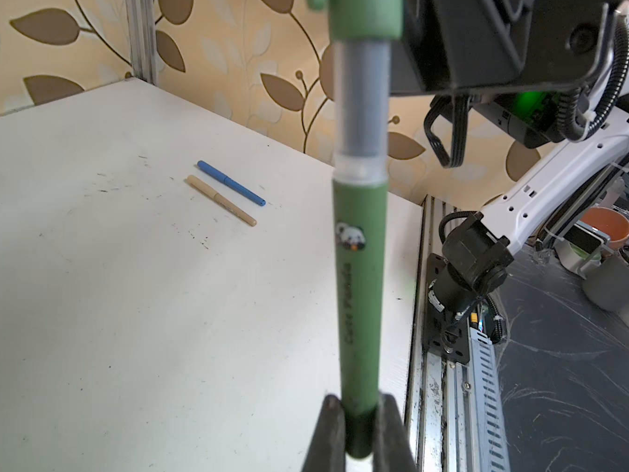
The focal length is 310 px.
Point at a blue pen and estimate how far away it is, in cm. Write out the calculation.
Pixel: (206, 168)
Endpoints: (198, 163), (265, 203)
Size in the image = √((265 − 198)² + (203 − 163)²) = 78 px
True size ≈ 13.9 cm
Distance = focal length × true size / size in the image = 310 × 13.9 / 78 = 55.2 cm
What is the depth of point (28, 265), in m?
0.343
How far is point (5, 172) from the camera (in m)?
0.416
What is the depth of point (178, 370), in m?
0.320
